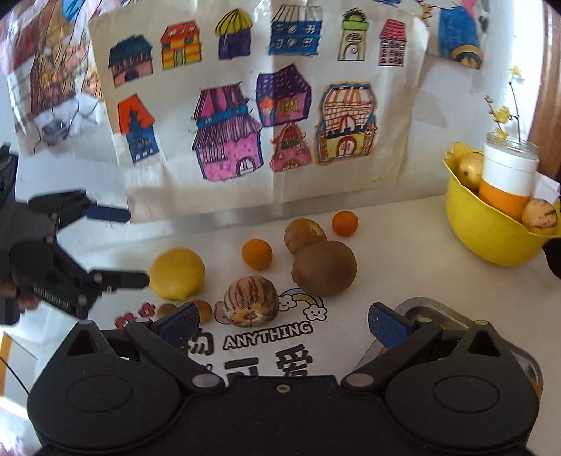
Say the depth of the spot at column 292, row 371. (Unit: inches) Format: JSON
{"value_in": 8.5}
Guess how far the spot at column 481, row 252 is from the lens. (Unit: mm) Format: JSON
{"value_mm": 275}
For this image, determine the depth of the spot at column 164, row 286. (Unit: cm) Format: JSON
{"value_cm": 24.1}
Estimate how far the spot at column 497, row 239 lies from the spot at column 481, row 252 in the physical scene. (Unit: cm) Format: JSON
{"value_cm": 3.9}
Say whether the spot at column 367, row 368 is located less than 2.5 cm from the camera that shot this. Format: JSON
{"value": false}
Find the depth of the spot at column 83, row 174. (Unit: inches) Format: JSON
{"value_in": 10.0}
